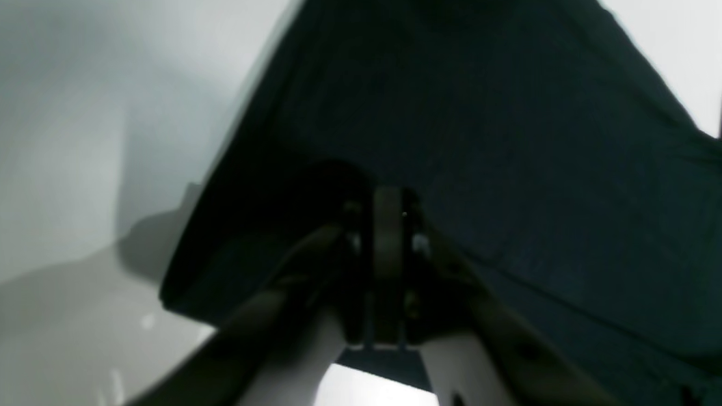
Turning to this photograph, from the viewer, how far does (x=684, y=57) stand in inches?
15.73

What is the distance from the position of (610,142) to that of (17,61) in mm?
401

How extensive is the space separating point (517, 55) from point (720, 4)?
40.3 cm

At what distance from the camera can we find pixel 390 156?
23.1 centimetres

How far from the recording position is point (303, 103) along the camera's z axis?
0.679ft

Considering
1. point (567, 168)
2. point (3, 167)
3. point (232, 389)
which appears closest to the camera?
point (232, 389)

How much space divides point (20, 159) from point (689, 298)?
547mm

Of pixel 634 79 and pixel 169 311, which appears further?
pixel 634 79

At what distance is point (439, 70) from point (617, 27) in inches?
9.02

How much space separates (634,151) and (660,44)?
0.450ft

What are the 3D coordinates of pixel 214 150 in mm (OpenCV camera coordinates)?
(-71, -25, 184)

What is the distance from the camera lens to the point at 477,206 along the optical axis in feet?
0.86

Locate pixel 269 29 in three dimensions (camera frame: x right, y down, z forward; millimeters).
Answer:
(-48, -91, 200)

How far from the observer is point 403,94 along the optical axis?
0.24m

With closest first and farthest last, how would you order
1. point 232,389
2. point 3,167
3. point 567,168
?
point 232,389 → point 3,167 → point 567,168

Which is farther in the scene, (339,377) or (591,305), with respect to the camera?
(591,305)

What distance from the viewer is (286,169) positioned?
0.20 meters

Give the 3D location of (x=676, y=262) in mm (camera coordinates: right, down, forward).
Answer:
(328, 62, 366)

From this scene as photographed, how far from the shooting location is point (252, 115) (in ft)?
0.64

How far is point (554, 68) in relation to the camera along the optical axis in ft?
0.98

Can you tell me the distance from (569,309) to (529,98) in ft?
0.58

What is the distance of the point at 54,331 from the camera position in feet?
0.51
